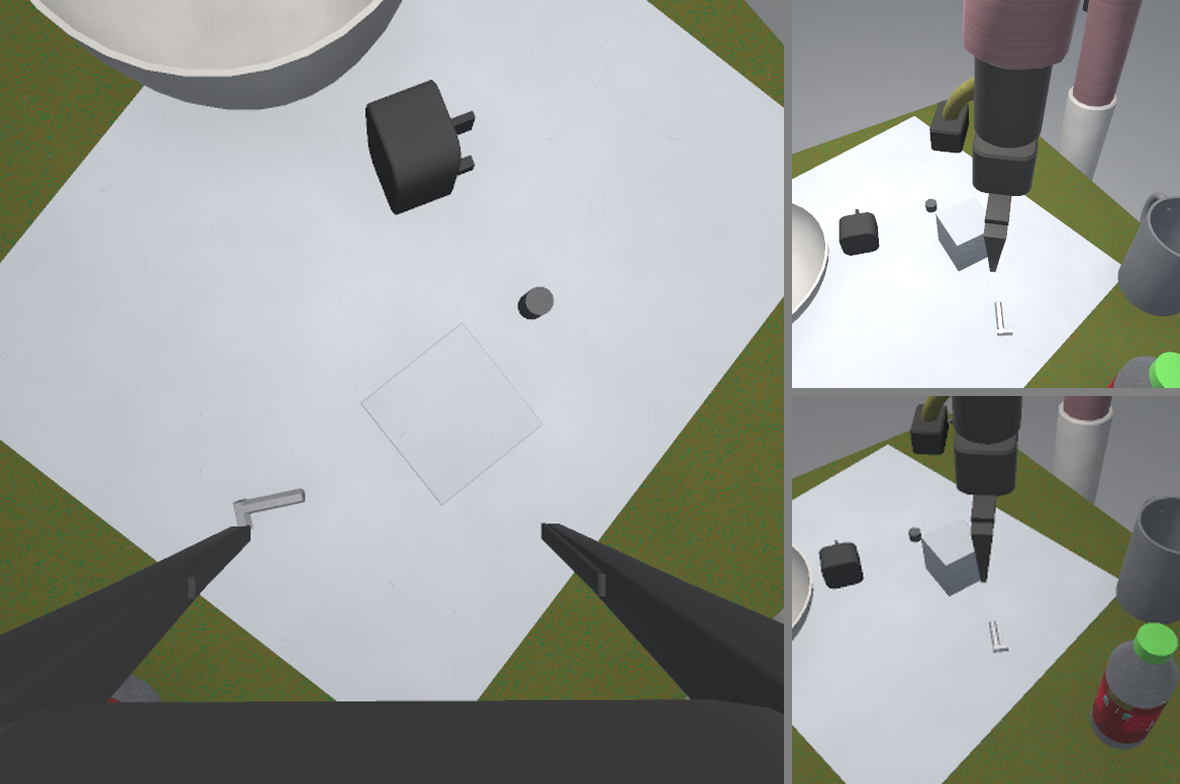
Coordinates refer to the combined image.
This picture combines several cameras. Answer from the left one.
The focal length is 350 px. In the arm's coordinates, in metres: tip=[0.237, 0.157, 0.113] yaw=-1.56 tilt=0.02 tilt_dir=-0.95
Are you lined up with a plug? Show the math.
Plug: pixel (416, 145)
Where the gripper would land: (392, 478)
Gap right in the image ≈ 0.012 m
Gap up in the image ≈ 0.167 m
Image right, in the arm's axes = (cos(yaw), sin(yaw)) = (cos(-1.56), sin(-1.56)) = (0.011, -1.000)
Image up, in the arm's axes = (-sin(yaw), cos(yaw)) = (1.000, 0.011)
Move = gap right × image right + gap up × image up = 0.012 × (0.011, -1.000) + 0.167 × (1.000, 0.011) = (0.167, -0.010) m
Goal = tip + move = (0.237, 0.157) + (0.167, -0.010) = (0.404, 0.147) m
Distance to move = √(0.167² + (-0.010)²) = 0.167 m
Lined up (within 0.02 m)? 0.167 ≥ 0.02, so no
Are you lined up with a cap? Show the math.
Cap: pixel (534, 302)
Where the gripper would land: (392, 478)
Gap right in the image ≈ 0.081 m
Gap up in the image ≈ 0.100 m
Image right, in the arm's axes = (cos(yaw), sin(yaw)) = (cos(-1.56), sin(-1.56)) = (0.011, -1.000)
Image up, in the arm's axes = (-sin(yaw), cos(yaw)) = (1.000, 0.011)
Move = gap right × image right + gap up × image up = 0.081 × (0.011, -1.000) + 0.100 × (1.000, 0.011) = (0.101, -0.080) m
Goal = tip + move = (0.237, 0.157) + (0.101, -0.080) = (0.338, 0.077) m
Distance to move = √(0.101² + (-0.080)²) = 0.129 m
Lined up (within 0.02 m)? 0.129 ≥ 0.02, so no
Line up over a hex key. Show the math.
Hex key: pixel (265, 504)
Where the gripper would land: (392, 478)
Gap right in the image ≈ -0.071 m
Gap up in the image ≈ -0.012 m
Image right, in the arm's axes = (cos(yaw), sin(yaw)) = (cos(-1.56), sin(-1.56)) = (0.011, -1.000)
Image up, in the arm's axes = (-sin(yaw), cos(yaw)) = (1.000, 0.011)
Move = gap right × image right + gap up × image up = -0.071 × (0.011, -1.000) + (-0.012) × (1.000, 0.011) = (-0.013, 0.071) m
Goal = tip + move = (0.237, 0.157) + (-0.013, 0.071) = (0.224, 0.228) m
Distance to move = √((-0.013)² + 0.071²) = 0.072 m
Lined up to begin with (within 0.02 m)? 0.072 ≥ 0.02, so no
